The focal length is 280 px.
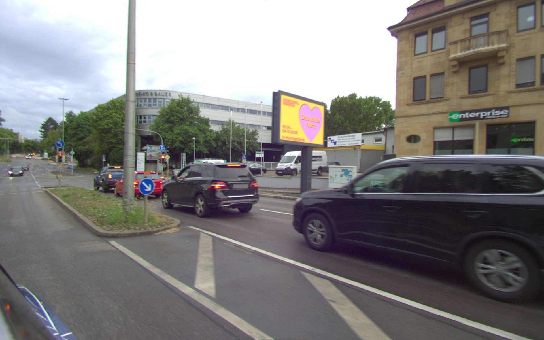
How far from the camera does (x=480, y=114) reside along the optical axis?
16977 mm

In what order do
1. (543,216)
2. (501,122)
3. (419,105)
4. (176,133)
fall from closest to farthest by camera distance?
1. (543,216)
2. (501,122)
3. (419,105)
4. (176,133)

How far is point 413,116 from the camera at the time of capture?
20375mm

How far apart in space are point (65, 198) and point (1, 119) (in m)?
57.5

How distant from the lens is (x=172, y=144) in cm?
5419

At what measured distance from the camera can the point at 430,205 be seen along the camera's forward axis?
363 cm

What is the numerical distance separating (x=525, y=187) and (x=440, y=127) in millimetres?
19012

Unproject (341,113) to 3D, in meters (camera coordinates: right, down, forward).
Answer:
(16.61, -12.26, 63.86)

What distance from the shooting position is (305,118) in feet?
58.2

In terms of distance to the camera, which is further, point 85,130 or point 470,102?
point 85,130

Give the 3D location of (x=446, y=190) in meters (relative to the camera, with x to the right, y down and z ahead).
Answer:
(2.24, 0.26, 3.55)

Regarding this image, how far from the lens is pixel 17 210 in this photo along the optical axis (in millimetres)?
11153

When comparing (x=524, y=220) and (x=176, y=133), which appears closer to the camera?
(x=524, y=220)

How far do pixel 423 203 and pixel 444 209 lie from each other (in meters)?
0.25

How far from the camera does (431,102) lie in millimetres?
19580

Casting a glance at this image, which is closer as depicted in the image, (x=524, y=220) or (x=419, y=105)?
(x=524, y=220)

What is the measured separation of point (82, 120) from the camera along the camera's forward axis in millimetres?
72263

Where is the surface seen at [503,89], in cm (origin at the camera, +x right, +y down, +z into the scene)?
(1413, -462, 1693)

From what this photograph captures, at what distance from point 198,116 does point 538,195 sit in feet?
200

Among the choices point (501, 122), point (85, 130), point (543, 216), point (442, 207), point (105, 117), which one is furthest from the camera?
point (85, 130)

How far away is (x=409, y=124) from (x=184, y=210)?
17542 mm

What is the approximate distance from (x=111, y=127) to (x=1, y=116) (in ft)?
60.3

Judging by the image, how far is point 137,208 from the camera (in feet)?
27.5
